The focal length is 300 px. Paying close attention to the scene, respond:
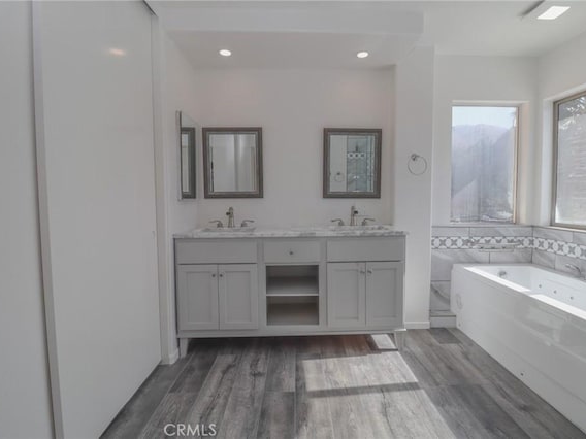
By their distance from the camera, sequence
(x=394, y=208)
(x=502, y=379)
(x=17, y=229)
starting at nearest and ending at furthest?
(x=17, y=229) < (x=502, y=379) < (x=394, y=208)

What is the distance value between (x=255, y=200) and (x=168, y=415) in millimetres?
1753

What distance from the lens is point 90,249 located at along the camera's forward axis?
1.42 meters

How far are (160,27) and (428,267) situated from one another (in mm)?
2827

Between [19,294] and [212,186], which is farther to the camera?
[212,186]

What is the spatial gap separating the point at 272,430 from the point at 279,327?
807 millimetres

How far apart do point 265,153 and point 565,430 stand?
8.95 ft

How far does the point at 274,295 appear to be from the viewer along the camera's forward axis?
2351 mm

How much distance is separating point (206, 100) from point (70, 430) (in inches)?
98.2

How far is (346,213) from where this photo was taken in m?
2.86

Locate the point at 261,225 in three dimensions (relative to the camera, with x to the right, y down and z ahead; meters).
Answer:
(-0.30, 0.05, 2.86)

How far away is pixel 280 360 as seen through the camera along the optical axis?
2.25 metres

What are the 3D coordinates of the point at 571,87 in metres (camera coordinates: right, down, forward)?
(2.35, -1.12, 2.50)

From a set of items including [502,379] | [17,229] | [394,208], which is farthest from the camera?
[394,208]

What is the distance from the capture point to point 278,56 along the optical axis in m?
2.49

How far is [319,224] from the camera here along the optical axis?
2.87 meters

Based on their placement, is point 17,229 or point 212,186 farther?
point 212,186

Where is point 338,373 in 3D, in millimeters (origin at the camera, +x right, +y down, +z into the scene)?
(318, 1061, 2066)

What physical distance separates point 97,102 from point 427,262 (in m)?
2.67

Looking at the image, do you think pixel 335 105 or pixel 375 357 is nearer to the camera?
pixel 375 357

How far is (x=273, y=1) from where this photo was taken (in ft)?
6.61

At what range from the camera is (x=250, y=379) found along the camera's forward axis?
2.01 meters

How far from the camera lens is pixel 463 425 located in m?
1.58
